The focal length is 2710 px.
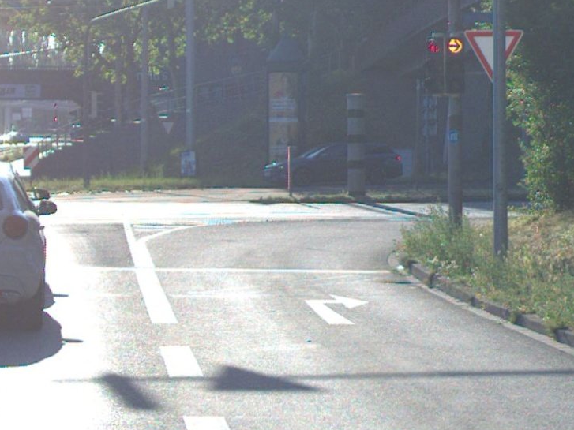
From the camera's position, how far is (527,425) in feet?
52.3

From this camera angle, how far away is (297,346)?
2208 cm

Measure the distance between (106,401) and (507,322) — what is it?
29.0 feet

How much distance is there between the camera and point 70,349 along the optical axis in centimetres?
2143

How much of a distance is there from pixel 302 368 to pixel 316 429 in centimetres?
451

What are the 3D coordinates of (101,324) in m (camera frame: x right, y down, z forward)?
(-1.69, 0.99, 24.68)

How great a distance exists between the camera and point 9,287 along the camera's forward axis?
77.6 ft

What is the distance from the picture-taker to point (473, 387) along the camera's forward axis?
1847cm

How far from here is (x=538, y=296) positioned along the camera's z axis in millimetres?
26975

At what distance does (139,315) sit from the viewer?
2585 centimetres

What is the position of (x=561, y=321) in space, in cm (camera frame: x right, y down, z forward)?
(248, 96, 2444)

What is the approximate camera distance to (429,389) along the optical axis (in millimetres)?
18225

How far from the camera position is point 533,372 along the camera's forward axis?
64.7 ft

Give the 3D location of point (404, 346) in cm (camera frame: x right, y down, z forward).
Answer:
(96, 108, 2213)
